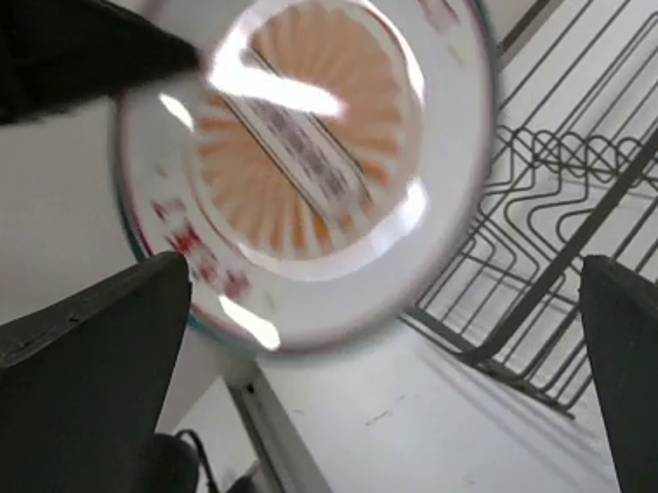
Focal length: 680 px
distance camera to the spot at (351,129) = 278 mm.
the spot at (235,440) depth (from camera) = 703 mm.
the spot at (441,181) observed depth = 248 mm.
camera depth of the spot at (408,375) = 571 mm.
depth of the spot at (33,342) = 99 mm.
